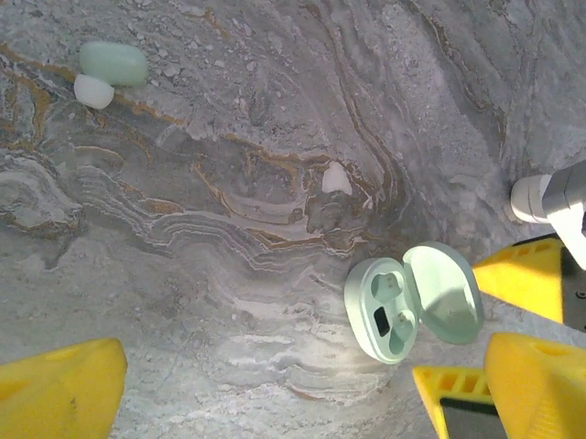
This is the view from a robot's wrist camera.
Prompt: Suppose you trimmed away the right half of the picture. Would most of the white earbud @ 93,91 remain?
(A) no
(B) yes
Response: (B)

Prompt: Suppose a check flags an error unless the white earbud @ 93,91 sits right of the gripper from the camera's view. Would the check pass?
(A) no
(B) yes
Response: (A)

Prompt: Suppose a toy car drives from the green charging case @ 412,303 straight to the photo's left side. Does it have to cross the middle of the photo?
(A) yes
(B) no
Response: (A)

